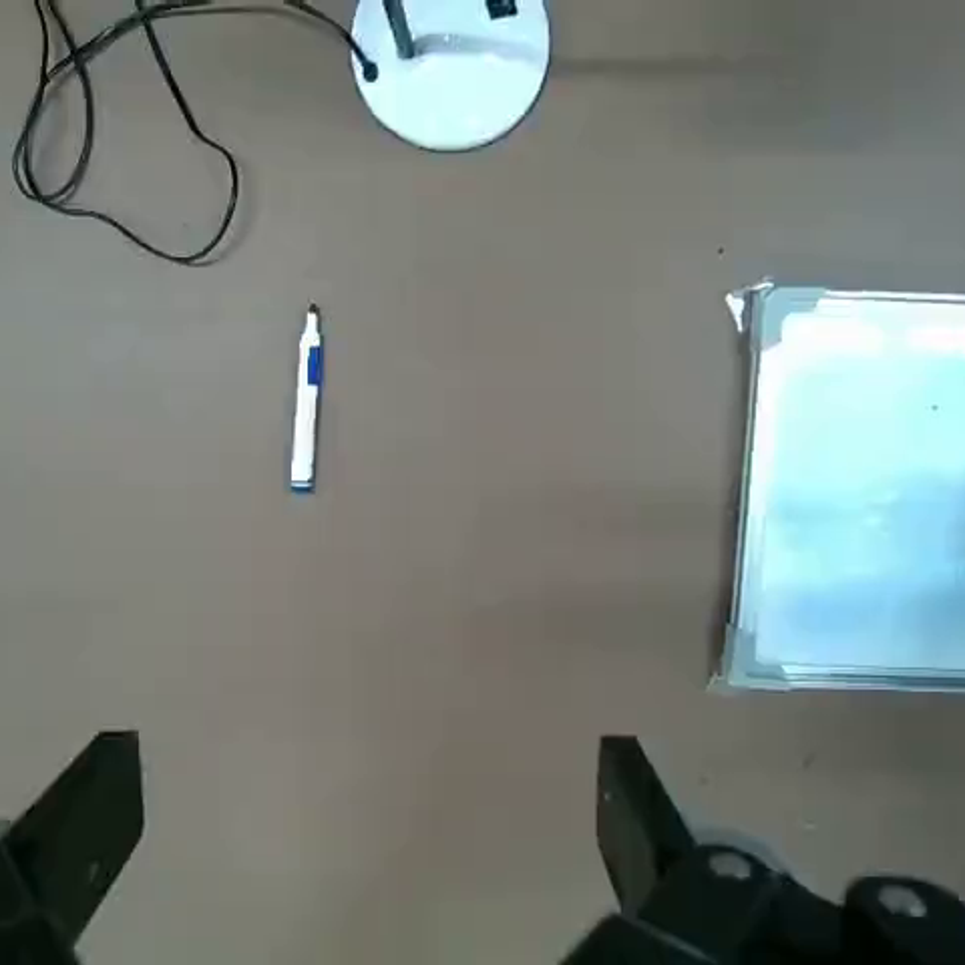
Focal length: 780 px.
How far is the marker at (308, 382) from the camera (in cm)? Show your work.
Real size ~ 13.6 cm
Endpoints: (301, 491), (313, 305)
Apparent size = sqrt((313 - 301)**2 + (491 - 305)**2) = 186 px
Depth = focal length * real size / apparent size = 780 * 13.6 / 186 = 57.0 cm
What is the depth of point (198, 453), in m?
0.58
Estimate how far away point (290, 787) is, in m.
0.61
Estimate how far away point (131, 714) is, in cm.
60.2
